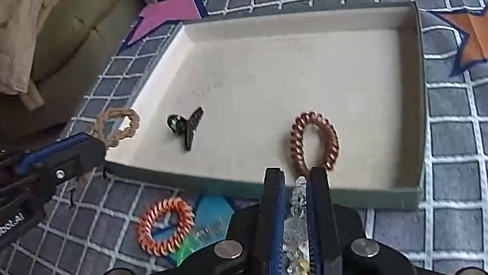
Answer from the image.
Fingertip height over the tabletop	0.13 meters.
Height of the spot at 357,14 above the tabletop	0.02 meters.
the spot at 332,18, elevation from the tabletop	0.02 meters.
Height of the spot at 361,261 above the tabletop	0.17 meters.
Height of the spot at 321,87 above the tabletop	0.00 meters.
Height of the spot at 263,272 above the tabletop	0.17 meters.
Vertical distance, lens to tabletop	0.25 meters.
